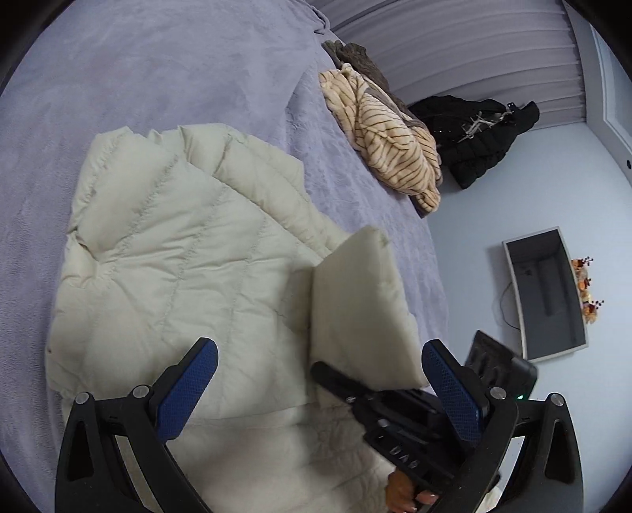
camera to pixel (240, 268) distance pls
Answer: approximately 6.8 inches
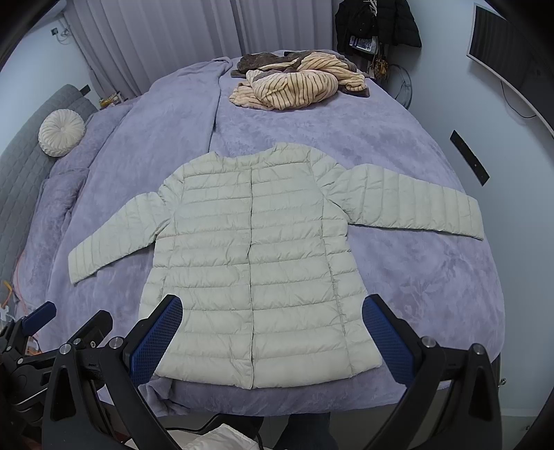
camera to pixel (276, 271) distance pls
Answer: approximately 15.4 inches
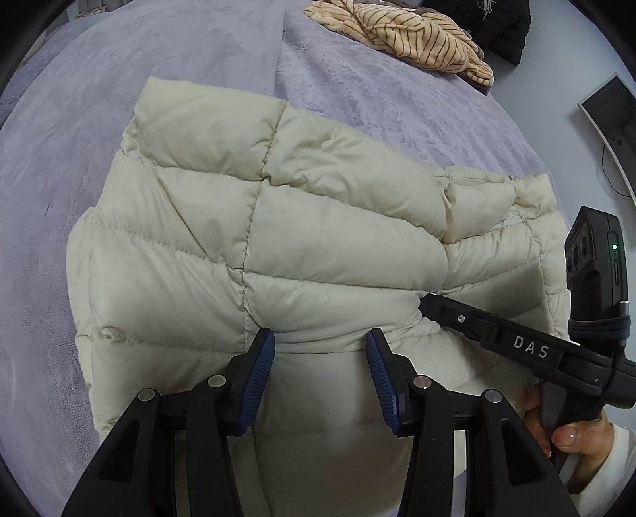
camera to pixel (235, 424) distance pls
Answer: approximately 2.4 inches
